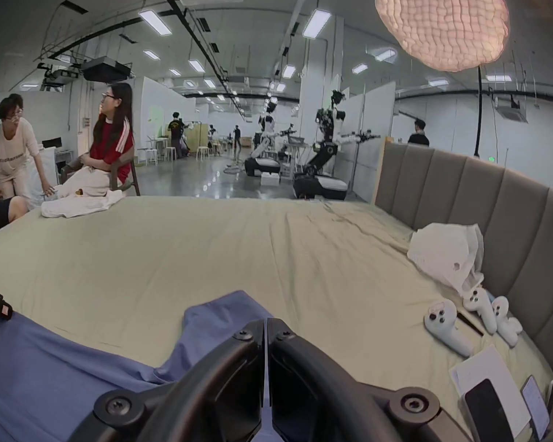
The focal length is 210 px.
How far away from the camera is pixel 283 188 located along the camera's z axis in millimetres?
3306

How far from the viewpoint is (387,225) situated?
0.744 meters

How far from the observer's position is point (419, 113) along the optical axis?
19.832 ft

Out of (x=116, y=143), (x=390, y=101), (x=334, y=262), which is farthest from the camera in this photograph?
(x=390, y=101)

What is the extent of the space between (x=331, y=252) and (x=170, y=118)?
7.606m

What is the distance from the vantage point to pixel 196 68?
5.463m

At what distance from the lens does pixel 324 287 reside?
1.306 ft

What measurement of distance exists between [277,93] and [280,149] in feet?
11.577

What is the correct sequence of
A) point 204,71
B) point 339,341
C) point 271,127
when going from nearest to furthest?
point 339,341, point 271,127, point 204,71

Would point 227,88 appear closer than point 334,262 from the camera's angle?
No

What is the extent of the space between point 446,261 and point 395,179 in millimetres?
524

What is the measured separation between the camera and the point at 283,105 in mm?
6332

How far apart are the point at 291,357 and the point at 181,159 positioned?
6974 millimetres

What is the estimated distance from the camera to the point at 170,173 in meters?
4.158

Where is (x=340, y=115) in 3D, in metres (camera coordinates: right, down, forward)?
(0.747, -1.230, 2.141)

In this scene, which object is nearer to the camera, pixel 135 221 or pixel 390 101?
pixel 135 221

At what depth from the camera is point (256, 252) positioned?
0.501 meters

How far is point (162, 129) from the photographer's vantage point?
19.052 feet

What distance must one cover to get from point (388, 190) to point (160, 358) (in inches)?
40.73

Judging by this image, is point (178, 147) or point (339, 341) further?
point (178, 147)

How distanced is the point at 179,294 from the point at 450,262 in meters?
0.643

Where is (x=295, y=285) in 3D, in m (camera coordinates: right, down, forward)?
(0.038, 0.127, 0.397)

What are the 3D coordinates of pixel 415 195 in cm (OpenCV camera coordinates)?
(56.4, -10.9, 72.2)
